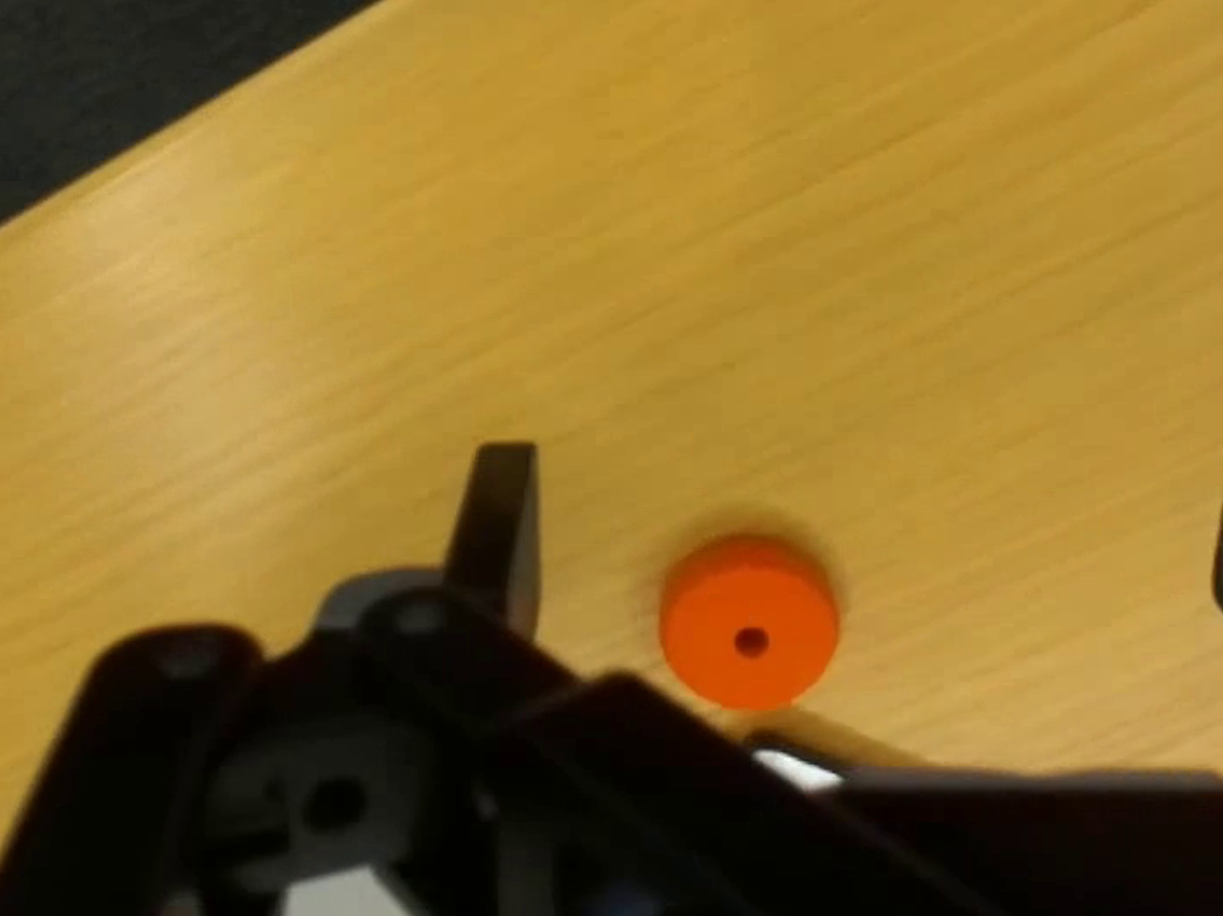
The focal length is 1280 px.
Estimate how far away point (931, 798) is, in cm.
9.5
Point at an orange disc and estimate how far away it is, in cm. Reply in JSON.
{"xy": [750, 613], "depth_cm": 25.9}
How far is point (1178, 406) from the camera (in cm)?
25.5
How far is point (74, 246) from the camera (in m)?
0.243
